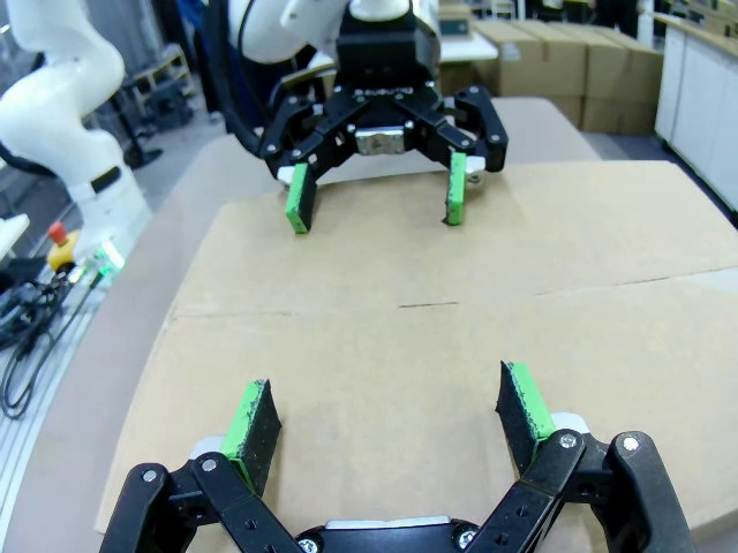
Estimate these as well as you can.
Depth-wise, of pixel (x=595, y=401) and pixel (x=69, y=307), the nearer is pixel (x=595, y=401).
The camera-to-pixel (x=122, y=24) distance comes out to 316.1 centimetres.
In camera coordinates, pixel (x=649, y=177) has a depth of 23.5 centimetres.
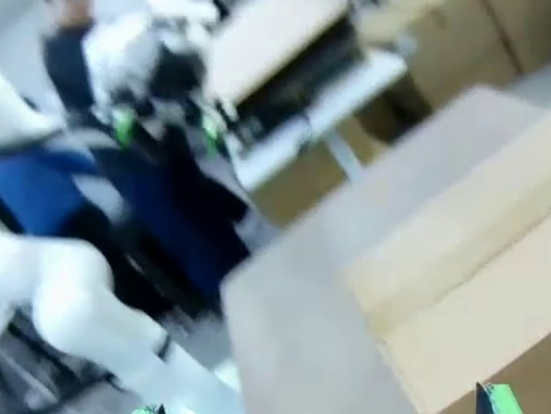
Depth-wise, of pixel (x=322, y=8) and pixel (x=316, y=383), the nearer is pixel (x=316, y=383).
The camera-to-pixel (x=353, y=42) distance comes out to 170.4 centimetres.
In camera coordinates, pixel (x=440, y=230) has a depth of 54.5 centimetres.
